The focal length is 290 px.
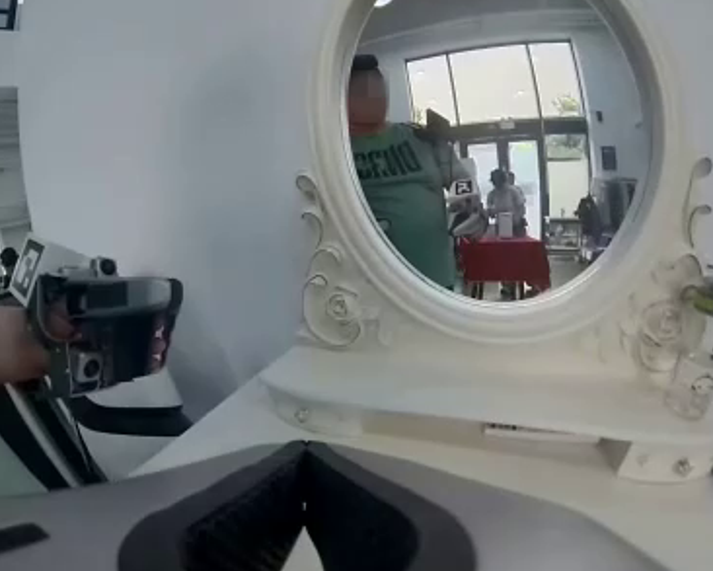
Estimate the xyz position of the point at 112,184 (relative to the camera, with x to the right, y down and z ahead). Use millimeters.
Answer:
(-738, -328, 696)

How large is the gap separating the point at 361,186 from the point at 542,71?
12.72 inches

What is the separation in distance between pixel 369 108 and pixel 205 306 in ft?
1.898

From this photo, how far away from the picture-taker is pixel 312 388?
437 mm

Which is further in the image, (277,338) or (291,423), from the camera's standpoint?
(277,338)

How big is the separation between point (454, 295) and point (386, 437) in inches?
9.83

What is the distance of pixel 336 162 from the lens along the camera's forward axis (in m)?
0.442

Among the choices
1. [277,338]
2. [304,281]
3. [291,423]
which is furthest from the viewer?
[277,338]

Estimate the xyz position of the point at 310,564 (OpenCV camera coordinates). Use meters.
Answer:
(-0.038, 0.306, 0.244)

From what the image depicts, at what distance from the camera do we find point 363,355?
519 millimetres

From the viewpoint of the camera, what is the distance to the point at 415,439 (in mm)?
434

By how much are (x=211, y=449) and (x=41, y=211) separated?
1.414 metres

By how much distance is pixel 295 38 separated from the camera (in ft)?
1.369

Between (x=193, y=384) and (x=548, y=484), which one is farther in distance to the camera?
(x=193, y=384)

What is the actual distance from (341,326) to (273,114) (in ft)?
1.318

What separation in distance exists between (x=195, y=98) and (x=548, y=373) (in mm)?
837

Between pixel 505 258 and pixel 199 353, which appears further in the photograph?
pixel 199 353

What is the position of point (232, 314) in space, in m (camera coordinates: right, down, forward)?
(-0.289, 0.068, 0.647)

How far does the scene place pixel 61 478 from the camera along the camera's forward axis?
0.301 m

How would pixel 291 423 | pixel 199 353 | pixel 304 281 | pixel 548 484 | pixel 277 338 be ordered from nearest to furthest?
pixel 548 484, pixel 291 423, pixel 304 281, pixel 277 338, pixel 199 353

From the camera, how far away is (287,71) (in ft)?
1.446

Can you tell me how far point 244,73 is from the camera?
1.529ft

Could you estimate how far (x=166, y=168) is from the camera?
59.8cm
